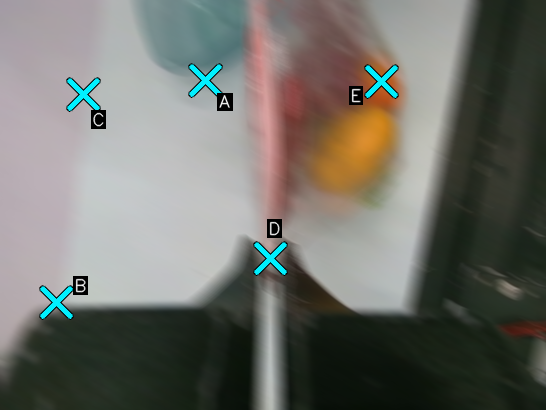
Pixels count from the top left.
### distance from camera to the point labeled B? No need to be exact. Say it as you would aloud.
twenty-nine inches

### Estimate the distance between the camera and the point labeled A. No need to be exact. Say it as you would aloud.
twenty-two inches

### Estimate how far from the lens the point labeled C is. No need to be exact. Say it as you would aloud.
twenty-eight inches

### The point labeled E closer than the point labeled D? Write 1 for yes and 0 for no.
0

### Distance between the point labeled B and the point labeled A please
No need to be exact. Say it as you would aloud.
twenty-three inches

